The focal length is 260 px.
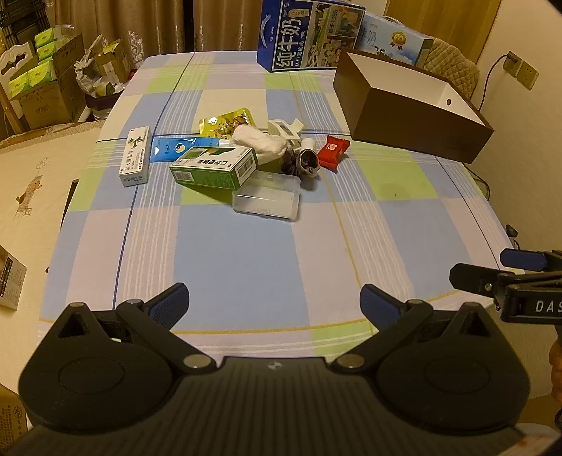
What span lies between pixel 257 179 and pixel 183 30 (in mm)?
1434

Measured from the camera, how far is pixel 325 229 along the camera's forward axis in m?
0.354

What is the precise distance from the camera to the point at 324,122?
505 mm

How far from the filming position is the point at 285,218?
0.356 m

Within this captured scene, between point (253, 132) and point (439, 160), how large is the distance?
1.395 ft

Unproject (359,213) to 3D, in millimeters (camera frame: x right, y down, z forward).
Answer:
(125, -18, 379)

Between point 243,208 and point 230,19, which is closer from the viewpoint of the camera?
point 243,208

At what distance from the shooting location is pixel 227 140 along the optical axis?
396 millimetres

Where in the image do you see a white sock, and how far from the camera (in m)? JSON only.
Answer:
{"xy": [262, 144], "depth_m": 0.353}

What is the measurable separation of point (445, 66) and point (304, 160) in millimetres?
869

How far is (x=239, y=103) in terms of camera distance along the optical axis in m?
0.508

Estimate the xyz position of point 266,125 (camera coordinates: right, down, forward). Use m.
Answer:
(-0.018, -0.189, 0.474)

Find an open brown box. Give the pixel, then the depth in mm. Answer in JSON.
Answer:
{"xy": [411, 105], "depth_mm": 403}

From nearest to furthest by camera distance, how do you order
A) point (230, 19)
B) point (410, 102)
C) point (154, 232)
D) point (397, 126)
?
point (154, 232) → point (410, 102) → point (397, 126) → point (230, 19)

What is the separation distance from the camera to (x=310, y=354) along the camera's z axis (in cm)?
25.8

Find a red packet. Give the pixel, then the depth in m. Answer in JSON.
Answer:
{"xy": [333, 150], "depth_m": 0.421}

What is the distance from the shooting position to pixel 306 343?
0.869 ft

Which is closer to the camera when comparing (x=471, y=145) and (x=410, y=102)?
(x=410, y=102)

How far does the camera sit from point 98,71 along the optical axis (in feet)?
2.698

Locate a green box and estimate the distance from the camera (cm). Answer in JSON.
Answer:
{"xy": [214, 167], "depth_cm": 31.8}

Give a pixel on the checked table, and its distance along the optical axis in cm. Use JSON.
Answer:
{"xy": [246, 263], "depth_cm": 31.1}

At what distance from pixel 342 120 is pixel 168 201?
39.0 cm

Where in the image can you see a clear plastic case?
(267, 198)
